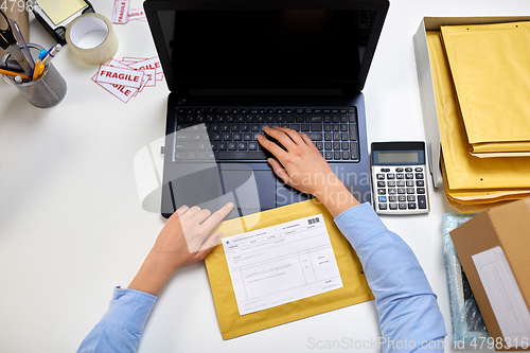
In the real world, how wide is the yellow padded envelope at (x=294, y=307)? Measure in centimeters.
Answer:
~26.2 cm
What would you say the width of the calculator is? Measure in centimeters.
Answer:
~10.2 cm
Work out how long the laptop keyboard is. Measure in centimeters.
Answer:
~34.8 cm
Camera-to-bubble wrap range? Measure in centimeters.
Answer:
~78.8 cm
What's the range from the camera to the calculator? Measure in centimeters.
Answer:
~84.1 cm
